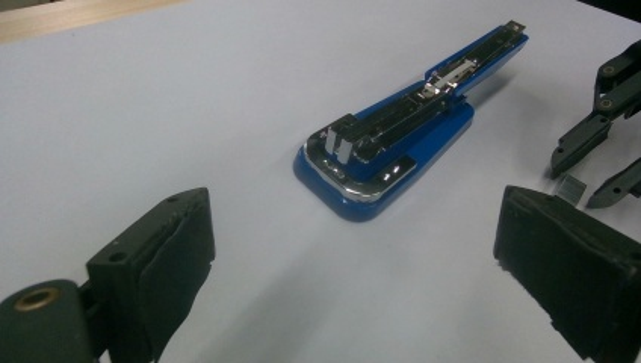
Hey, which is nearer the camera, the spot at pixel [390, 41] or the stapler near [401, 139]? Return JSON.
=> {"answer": "stapler near [401, 139]"}
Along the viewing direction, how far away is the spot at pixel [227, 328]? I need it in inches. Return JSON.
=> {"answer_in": 5.3}
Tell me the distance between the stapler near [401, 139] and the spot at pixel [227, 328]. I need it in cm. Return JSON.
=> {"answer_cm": 12.9}
